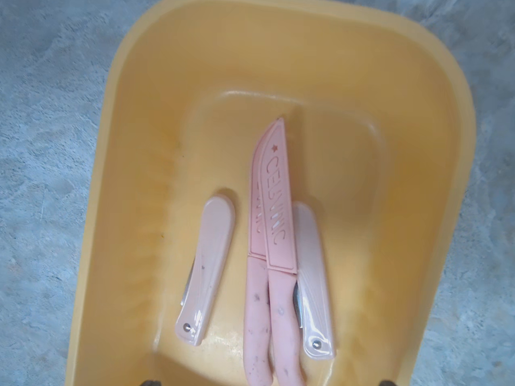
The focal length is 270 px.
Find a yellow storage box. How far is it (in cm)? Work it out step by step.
Pixel: (99, 215)
Endpoints: (87, 208), (443, 263)
Apparent span = √((443 − 87)² + (263 − 208)²) = 360 px
True span ≈ 17.0 cm
Distance = focal length × true span ÷ apparent span = 270 × 17.0 ÷ 360 = 12.8 cm
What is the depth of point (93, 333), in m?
0.153
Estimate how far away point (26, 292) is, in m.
0.225
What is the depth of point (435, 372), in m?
0.186
